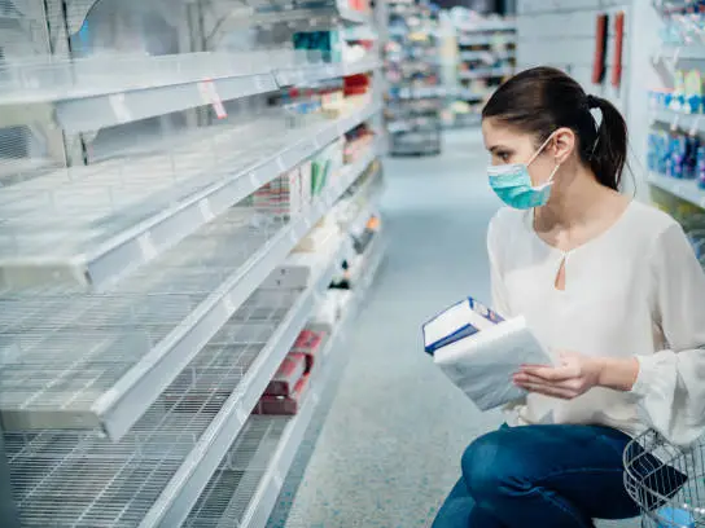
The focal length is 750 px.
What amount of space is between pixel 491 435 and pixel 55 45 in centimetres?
177

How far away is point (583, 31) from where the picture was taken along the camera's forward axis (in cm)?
691

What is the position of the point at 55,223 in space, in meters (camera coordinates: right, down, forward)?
(-0.71, -0.10, 1.79)

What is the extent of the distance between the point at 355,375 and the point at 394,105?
9.57 metres

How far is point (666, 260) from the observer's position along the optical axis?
5.58 feet

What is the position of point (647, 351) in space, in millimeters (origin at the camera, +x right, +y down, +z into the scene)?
(711, 211, 1786)

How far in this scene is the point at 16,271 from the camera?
52.9 inches

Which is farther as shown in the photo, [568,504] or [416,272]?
[416,272]

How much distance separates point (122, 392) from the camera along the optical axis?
1.44 metres

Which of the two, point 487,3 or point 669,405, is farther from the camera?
point 487,3

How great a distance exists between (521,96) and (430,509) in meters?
1.48

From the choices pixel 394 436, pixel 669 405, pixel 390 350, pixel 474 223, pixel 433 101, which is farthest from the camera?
pixel 433 101

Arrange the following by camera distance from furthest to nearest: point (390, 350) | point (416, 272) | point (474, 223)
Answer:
point (474, 223)
point (416, 272)
point (390, 350)

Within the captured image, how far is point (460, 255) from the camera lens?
6.03 m

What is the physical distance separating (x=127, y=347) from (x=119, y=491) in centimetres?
36

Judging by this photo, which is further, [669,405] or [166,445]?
[166,445]

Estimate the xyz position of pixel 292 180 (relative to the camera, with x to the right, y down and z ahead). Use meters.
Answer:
(-0.25, -0.35, 3.15)

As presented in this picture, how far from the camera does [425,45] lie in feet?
47.8

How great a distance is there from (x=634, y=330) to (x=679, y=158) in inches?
124

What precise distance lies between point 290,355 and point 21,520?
1634 mm

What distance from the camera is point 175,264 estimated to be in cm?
270

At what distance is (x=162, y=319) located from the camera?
7.02 ft

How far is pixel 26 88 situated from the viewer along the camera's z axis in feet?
4.71
